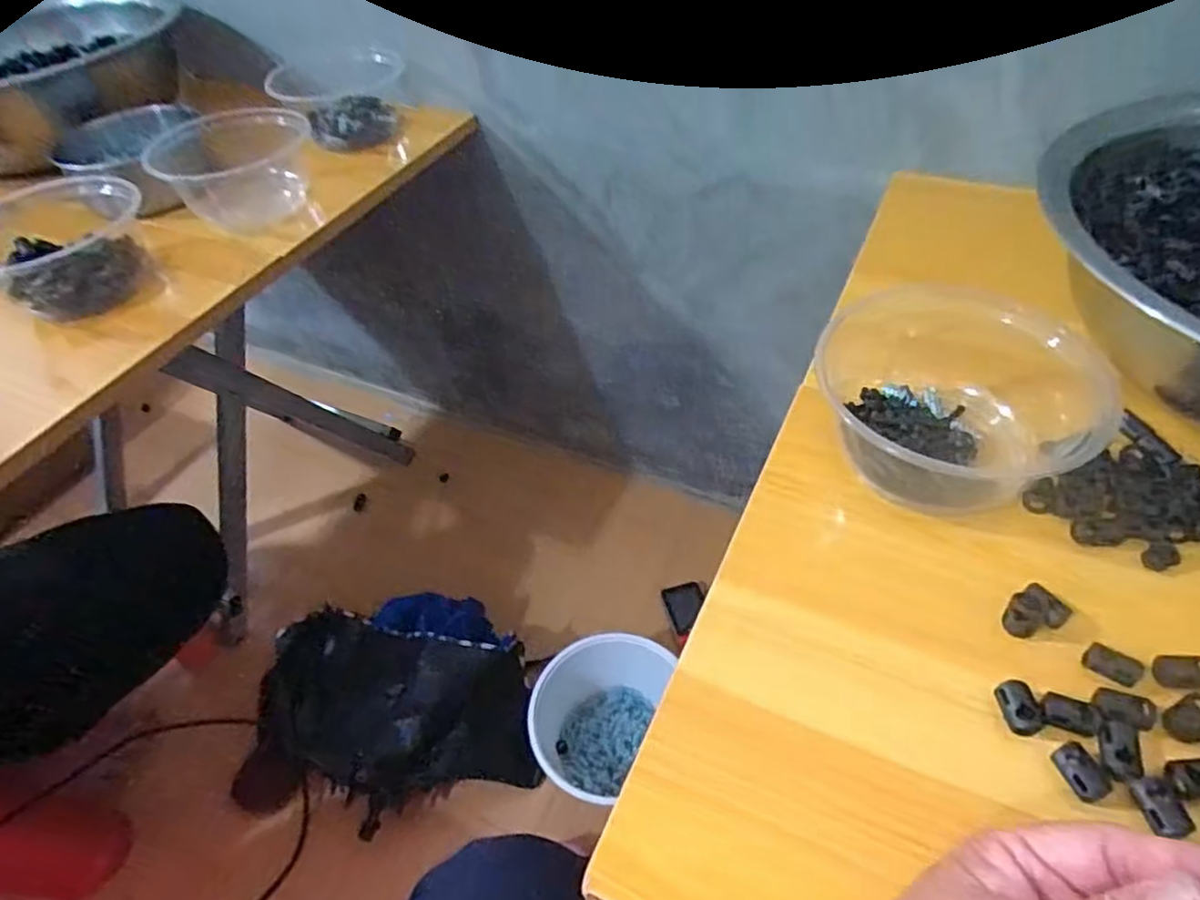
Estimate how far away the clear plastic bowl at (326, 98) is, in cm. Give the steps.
Opposite edges: (263, 89), (399, 89)
True size ~ 14.3 cm
Size in pixels = 399 - 263 = 136 px
Focal length ~ 700 px
Distance from the camera = focal length * true size / size in pixels = 700 * 14.3 / 136 = 73.6 cm
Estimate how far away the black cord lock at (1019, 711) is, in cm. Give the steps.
Opposite edges: (1008, 679), (1031, 736)
True size ~ 2.5 cm
Size in pixels = sqrt((1031 - 1008)**2 + (736 - 679)**2) = 61 px
Distance from the camera = focal length * true size / size in pixels = 700 * 2.5 / 61 = 28.7 cm
